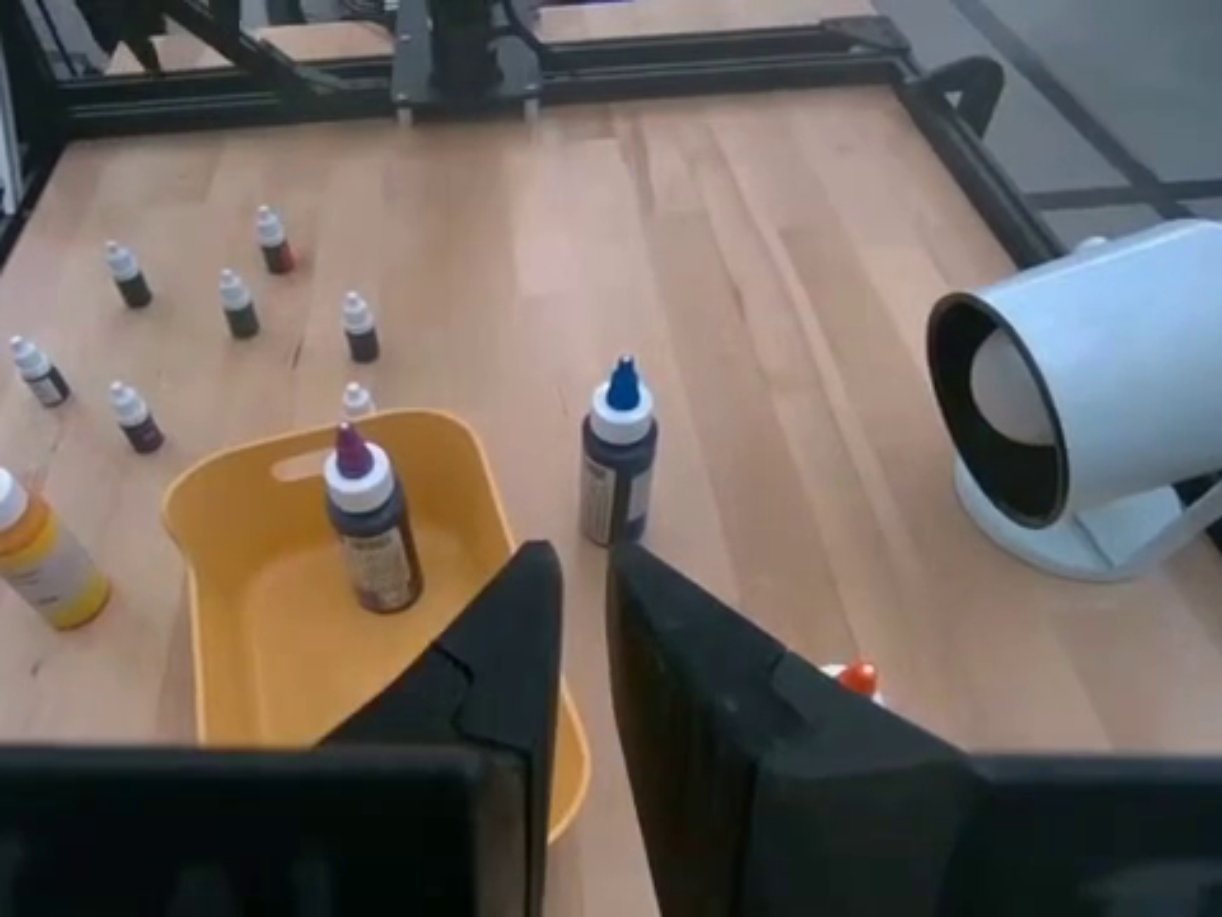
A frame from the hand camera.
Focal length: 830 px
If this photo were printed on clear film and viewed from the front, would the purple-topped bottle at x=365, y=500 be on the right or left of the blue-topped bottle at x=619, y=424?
left

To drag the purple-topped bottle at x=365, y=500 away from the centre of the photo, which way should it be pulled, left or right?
left

